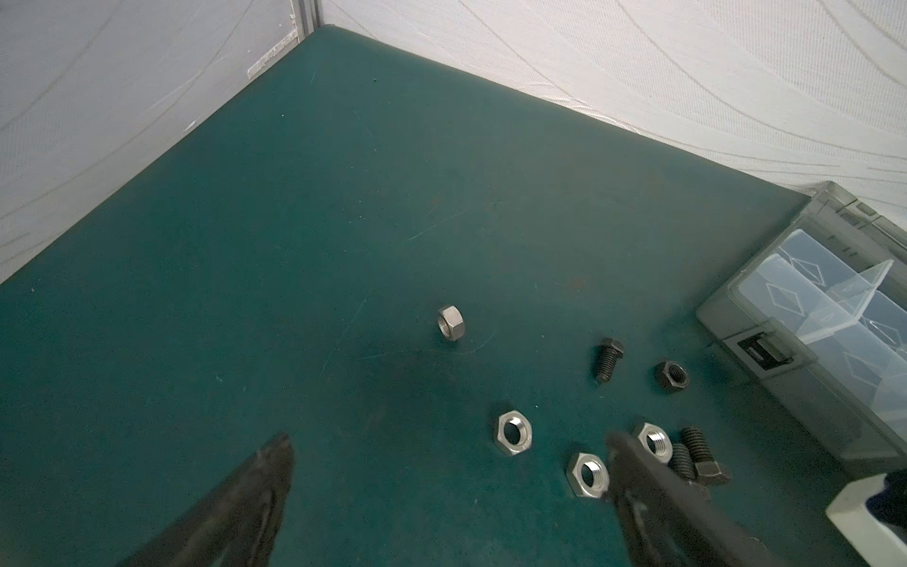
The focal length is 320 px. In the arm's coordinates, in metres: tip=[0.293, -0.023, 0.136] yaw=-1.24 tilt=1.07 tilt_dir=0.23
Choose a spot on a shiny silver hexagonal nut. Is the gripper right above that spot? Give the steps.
Shiny silver hexagonal nut: pixel (584, 461)
Going straight down, the gripper lands at: (410, 483)
Offset right in the picture ≈ 0.116 m
Offset up in the picture ≈ 0.011 m
Picture right, in the arm's axes = (cos(yaw), sin(yaw)) = (cos(-1.24), sin(-1.24)) = (0.325, -0.946)
Picture up, in the arm's axes = (-sin(yaw), cos(yaw)) = (0.946, 0.325)
Move = offset right × picture right + offset up × picture up = 0.116 × (0.325, -0.946) + 0.011 × (0.946, 0.325) = (0.048, -0.106) m
Target = tip + move = (0.293, -0.023) + (0.048, -0.106) = (0.341, -0.129) m
Distance to move = √(0.048² + (-0.106)²) = 0.116 m
Lined up (within 0.02 m)? 0.116 ≥ 0.02, so no
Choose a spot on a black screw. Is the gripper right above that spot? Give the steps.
Black screw: pixel (612, 347)
Going straight down, the gripper lands at: (410, 483)
Offset right in the picture ≈ 0.158 m
Offset up in the picture ≈ 0.086 m
Picture right, in the arm's axes = (cos(yaw), sin(yaw)) = (cos(-1.24), sin(-1.24)) = (0.325, -0.946)
Picture up, in the arm's axes = (-sin(yaw), cos(yaw)) = (0.946, 0.325)
Move = offset right × picture right + offset up × picture up = 0.158 × (0.325, -0.946) + 0.086 × (0.946, 0.325) = (0.133, -0.122) m
Target = tip + move = (0.293, -0.023) + (0.133, -0.122) = (0.426, -0.145) m
Distance to move = √(0.133² + (-0.122)²) = 0.180 m
Lined up (within 0.02 m)? 0.180 ≥ 0.02, so no
